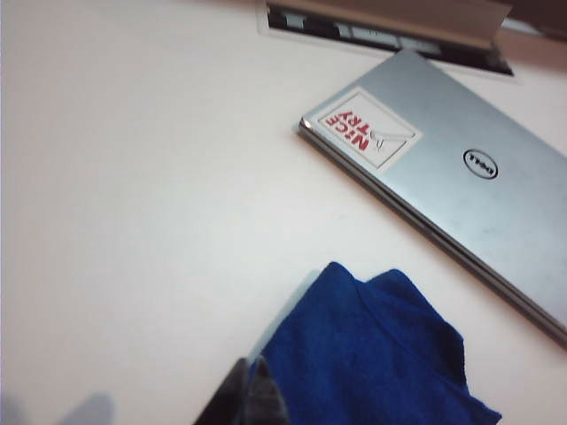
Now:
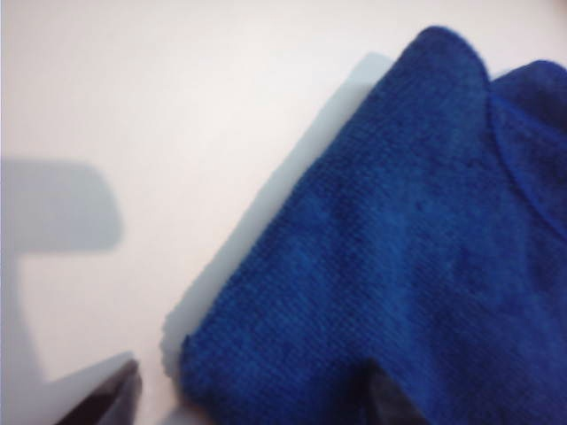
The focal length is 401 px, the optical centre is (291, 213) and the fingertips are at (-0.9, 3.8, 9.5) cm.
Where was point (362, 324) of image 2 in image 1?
[306, 384]
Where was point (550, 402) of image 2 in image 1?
out of view
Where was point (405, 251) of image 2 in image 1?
[325, 354]
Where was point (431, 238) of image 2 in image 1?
[338, 349]
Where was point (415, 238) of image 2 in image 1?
[330, 349]
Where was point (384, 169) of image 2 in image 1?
[312, 318]
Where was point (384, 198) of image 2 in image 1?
[313, 330]
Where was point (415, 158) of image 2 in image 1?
[325, 314]
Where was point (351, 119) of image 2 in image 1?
[299, 299]
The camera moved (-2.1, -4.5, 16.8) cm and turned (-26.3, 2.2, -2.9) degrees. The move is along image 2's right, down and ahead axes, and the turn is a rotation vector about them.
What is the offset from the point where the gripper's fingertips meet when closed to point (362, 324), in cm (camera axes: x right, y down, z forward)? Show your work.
Same point in image 1: (306, 384)
Lens distortion: small
Corrected for the turn = (306, 384) rotated by (26.3, -2.2, 2.9) degrees = (286, 191)
Shift in y = 191 - 324 = -133 px
Pixels from centre = 191 - 213 = -22 px
Depth = (focal length · move down - pixels from centre · move ahead) / shift = (401 · (-4.5) - (-22) · 16.8) / (-133) = (-1804.5 - (-369.6)) / (-133) = -1434.9 / (-133) = 10.8 cm
Right of the camera = (x - centre x) · depth / focal length = (362 - 291) · 10.8 / 401 = 1.9 cm
Down from the camera = (y - centre y) · depth / focal length = (324 - 213) · 10.8 / 401 = 3.0 cm
Offset = (right, down, depth) - fingertips = (1.9, 3.0, 10.8) - (-0.9, 3.8, 9.5) = (2.8, -0.8, 1.3) cm
Between the fingers? no
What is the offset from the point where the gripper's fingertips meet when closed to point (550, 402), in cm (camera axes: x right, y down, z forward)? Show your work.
Same point in image 1: out of view, so can't triangulate
Depth by eye ≈ 12.1 cm
Right of the camera = (x - centre x) · depth / focal length = (550 - 291) · 12.1 / 401 = 7.8 cm
Down from the camera = (y - centre y) · depth / focal length = (402 - 213) · 12.1 / 401 = 5.7 cm
Offset = (right, down, depth) - fingertips = (7.8, 5.7, 12.1) - (-0.9, 3.8, 9.5) = (8.7, 1.9, 2.6) cm
Between the fingers? no
